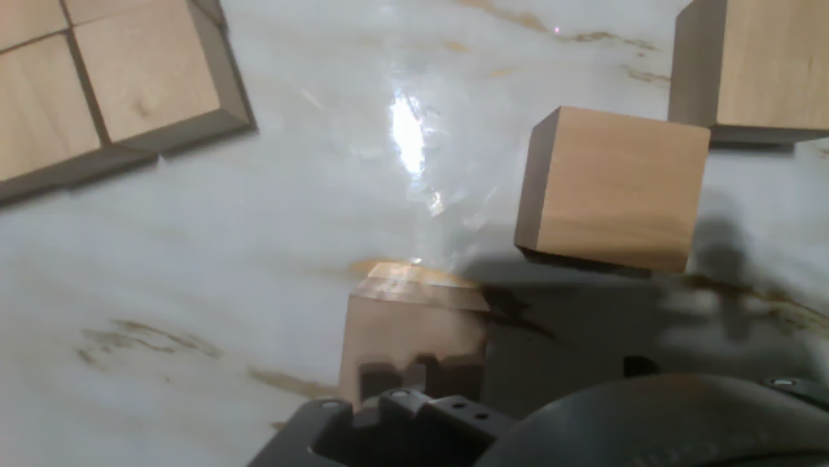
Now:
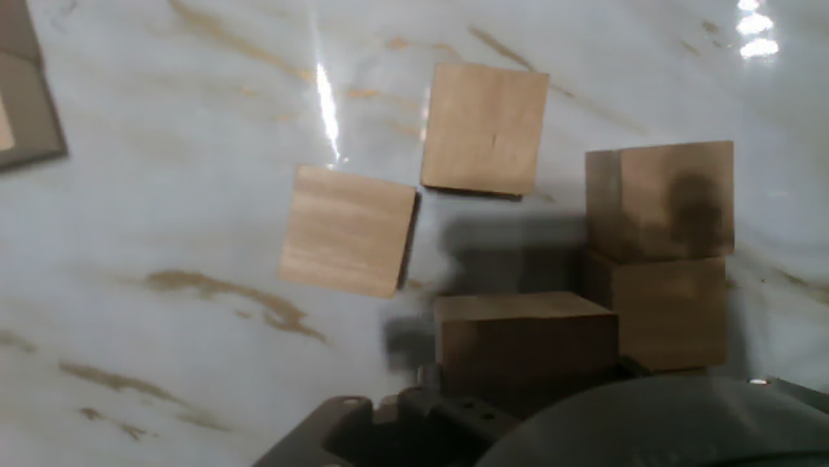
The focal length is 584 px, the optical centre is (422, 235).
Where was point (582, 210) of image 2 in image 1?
out of view
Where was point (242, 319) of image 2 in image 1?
hidden
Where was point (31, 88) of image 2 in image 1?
[220, 50]
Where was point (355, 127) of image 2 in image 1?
[584, 78]
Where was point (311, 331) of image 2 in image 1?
[536, 326]
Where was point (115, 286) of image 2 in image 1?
[310, 280]
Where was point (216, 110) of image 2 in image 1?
[423, 68]
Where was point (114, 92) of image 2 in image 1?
[307, 54]
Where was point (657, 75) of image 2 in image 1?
out of view
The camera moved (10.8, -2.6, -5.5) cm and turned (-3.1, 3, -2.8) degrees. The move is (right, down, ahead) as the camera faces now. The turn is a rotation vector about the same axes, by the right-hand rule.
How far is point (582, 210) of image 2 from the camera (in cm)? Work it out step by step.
Same point in image 1: out of view, so can't triangulate
Depth by eye ≈ 35.8 cm
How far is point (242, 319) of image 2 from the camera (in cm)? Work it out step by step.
Same point in image 1: hidden, so can't triangulate
Depth by eye ≈ 35.3 cm
